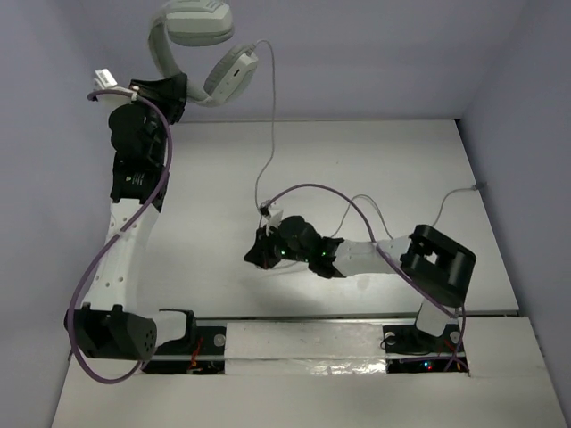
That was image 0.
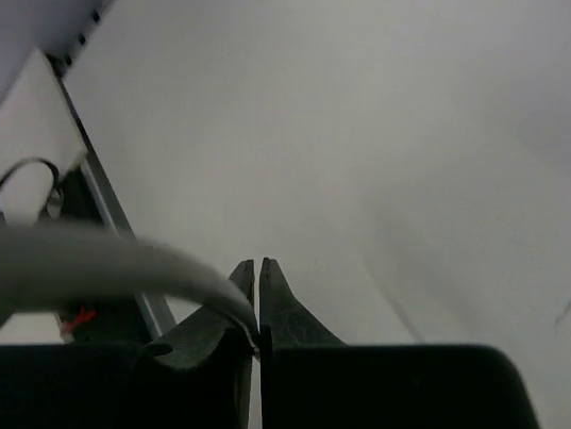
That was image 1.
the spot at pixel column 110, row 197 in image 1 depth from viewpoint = 13.6 inches
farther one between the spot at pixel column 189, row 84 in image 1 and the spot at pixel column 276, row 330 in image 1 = The spot at pixel column 189, row 84 in image 1
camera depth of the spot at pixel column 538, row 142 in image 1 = 7.1 inches
